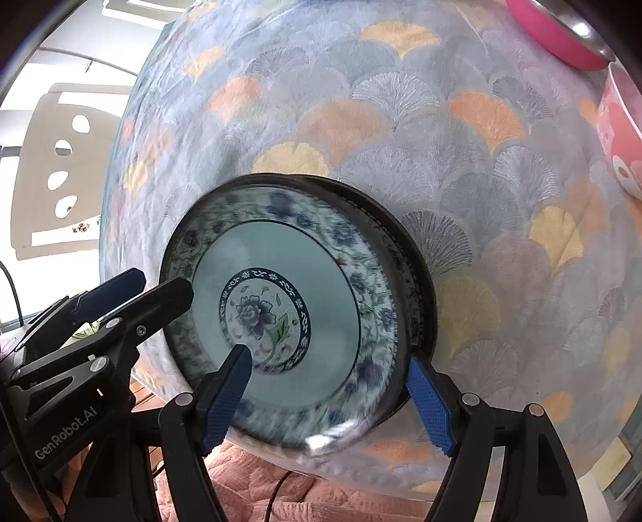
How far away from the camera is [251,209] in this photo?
11.2 cm

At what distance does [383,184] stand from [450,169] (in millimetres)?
44

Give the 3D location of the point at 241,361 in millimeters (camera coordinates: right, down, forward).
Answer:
(-32, 31, 91)

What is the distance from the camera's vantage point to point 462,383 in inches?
5.63

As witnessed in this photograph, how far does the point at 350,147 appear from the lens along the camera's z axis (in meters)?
0.139

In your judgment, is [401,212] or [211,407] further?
[401,212]

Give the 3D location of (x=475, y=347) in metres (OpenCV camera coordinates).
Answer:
(0.100, 0.042, 0.138)

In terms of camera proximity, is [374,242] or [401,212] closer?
[374,242]

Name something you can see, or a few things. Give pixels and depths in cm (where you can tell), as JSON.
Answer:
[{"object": "pink steel bowl", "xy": [557, 36]}, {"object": "white chair", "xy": [60, 160]}, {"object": "pale pink bowl", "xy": [621, 133]}, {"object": "blue-and-white floral plate", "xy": [280, 252], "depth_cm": 11.7}]

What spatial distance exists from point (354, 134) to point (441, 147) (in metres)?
0.055

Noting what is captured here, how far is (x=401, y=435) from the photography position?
16.3 centimetres

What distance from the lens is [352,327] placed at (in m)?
0.114

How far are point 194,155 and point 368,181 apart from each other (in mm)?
147

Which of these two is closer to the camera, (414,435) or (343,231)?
(343,231)

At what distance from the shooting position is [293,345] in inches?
5.00

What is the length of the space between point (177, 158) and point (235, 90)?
80mm

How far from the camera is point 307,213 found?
10.3 cm

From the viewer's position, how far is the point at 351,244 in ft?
0.333
